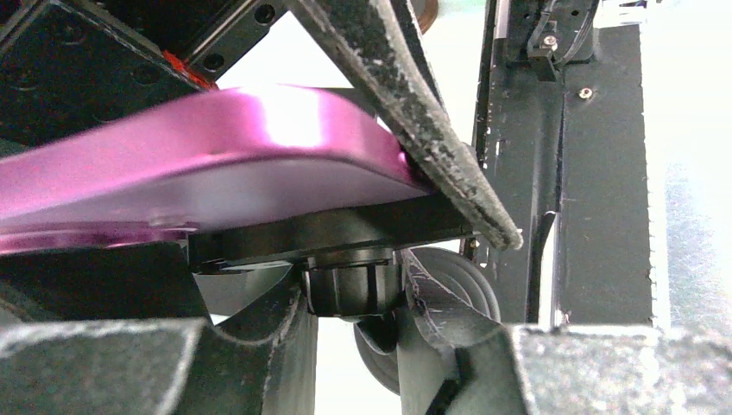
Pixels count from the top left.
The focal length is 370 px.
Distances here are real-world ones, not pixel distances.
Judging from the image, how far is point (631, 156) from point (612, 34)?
115 millimetres
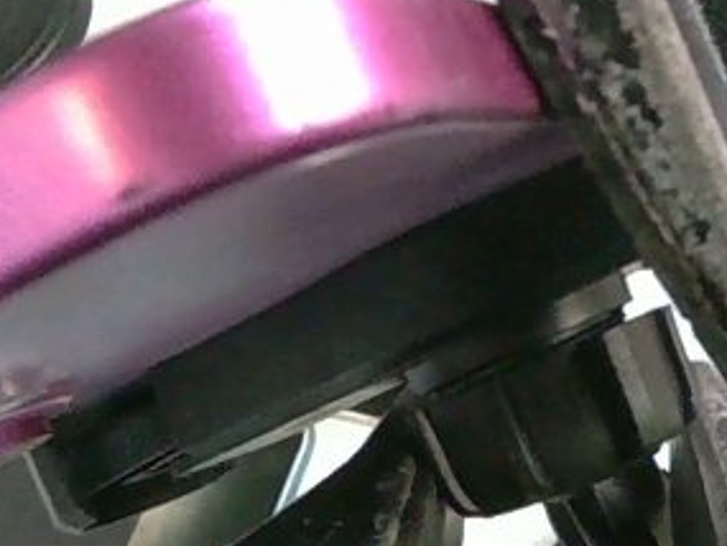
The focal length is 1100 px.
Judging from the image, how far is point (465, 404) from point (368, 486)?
12 millimetres
